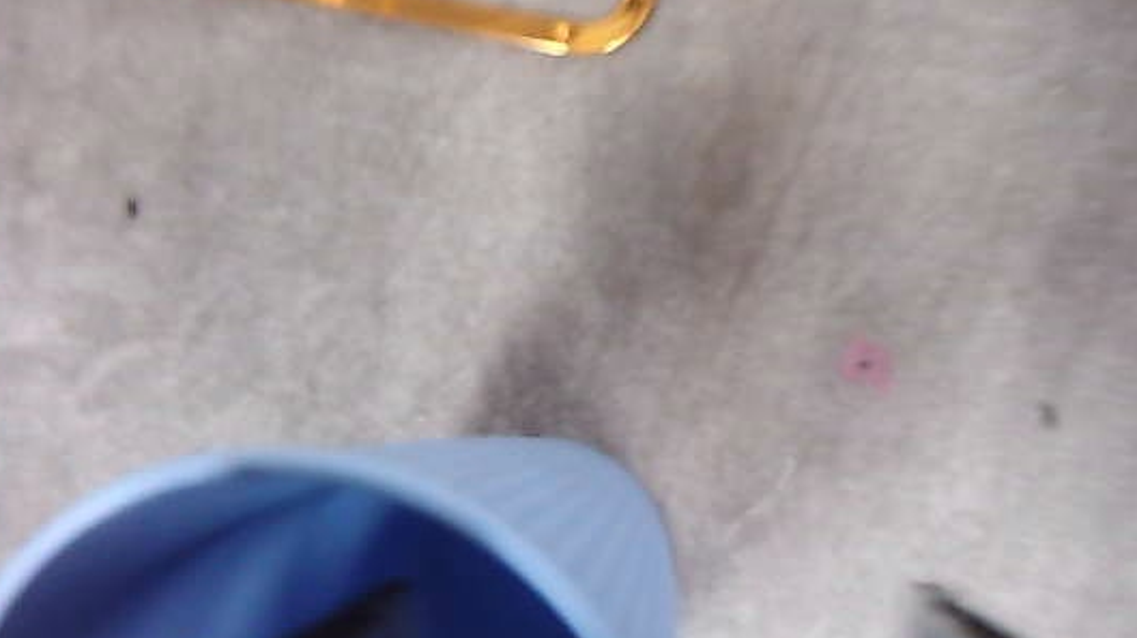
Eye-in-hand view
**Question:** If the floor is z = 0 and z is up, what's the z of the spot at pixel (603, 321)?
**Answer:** Approximately 0.0 cm.

